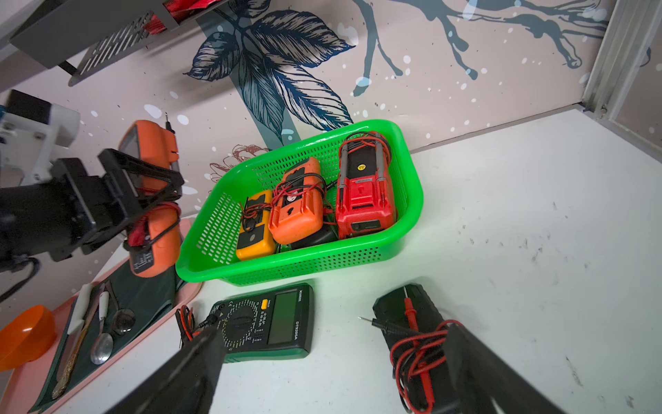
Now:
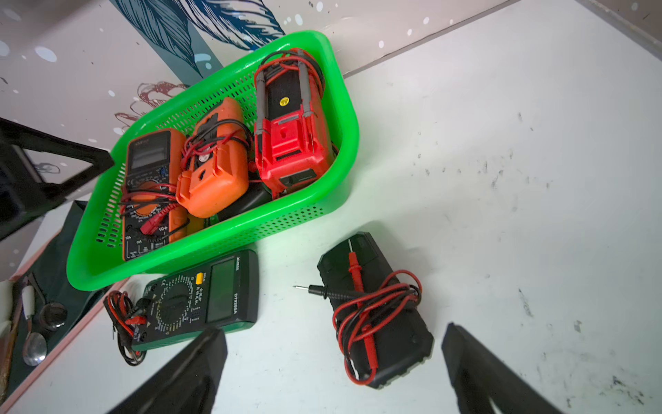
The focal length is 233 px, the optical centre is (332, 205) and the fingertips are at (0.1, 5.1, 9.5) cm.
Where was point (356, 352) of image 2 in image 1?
[413, 387]
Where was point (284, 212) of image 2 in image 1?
[350, 250]
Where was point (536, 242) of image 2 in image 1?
[578, 315]
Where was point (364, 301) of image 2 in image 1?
[421, 340]
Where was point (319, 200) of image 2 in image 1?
[381, 246]
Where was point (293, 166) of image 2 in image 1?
[365, 215]
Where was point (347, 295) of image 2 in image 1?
[405, 332]
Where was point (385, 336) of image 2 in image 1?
[439, 375]
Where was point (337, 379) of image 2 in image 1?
out of view
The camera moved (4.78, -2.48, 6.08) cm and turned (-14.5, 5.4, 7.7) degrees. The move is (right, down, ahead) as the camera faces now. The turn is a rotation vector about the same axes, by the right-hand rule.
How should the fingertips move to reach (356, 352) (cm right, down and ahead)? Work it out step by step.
In image 1: (413, 387)
Lens distortion: small
Corrected for the turn = (413, 387) rotated by (14.5, -5.4, -7.7) degrees = (396, 294)
Shift in y = 294 - 352 = -58 px
Pixels from centre = 294 - 205 = 89 px
Depth = (focal length * move down - pixels from centre * move ahead) / shift = (233 * (-2.48) - 89 * 6.08) / (-58) = (-577.84 - 541.12) / (-58) = -1118.96 / (-58) = 19.3 cm
Right of the camera: about 2.0 cm
Down from the camera: about 11.4 cm
From the fingertips = (right, down, depth) - fingertips = (2.0, 11.4, 19.3) - (0.1, 5.1, 9.5) = (1.9, 6.3, 9.8) cm
Is that point where the fingertips would close? no
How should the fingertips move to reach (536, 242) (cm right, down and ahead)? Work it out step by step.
In image 1: (578, 315)
Lens distortion: small, but non-square pixels can throw off triangulation
Estimated depth: about 21.3 cm
Right of the camera: about 18.7 cm
Down from the camera: about 3.2 cm
From the fingertips = (right, down, depth) - fingertips = (18.7, 3.2, 21.3) - (0.1, 5.1, 9.5) = (18.6, -1.9, 11.8) cm
Is that point where the fingertips would close? no
